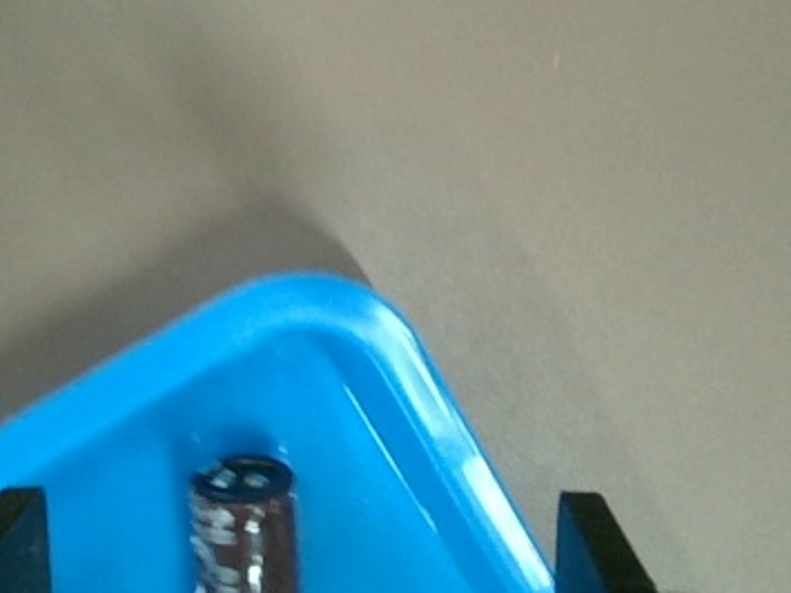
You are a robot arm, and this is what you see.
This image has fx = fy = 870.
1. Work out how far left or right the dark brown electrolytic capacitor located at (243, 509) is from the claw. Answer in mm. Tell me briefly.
Best guess: 21 mm to the left.
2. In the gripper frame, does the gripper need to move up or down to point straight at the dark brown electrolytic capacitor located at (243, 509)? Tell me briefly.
It's down.
